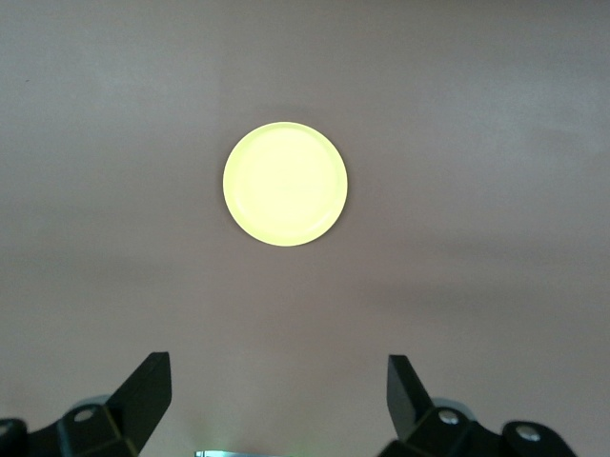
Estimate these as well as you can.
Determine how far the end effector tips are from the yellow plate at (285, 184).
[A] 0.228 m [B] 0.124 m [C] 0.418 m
[C] 0.418 m
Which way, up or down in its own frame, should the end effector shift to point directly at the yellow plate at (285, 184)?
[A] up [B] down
[A] up
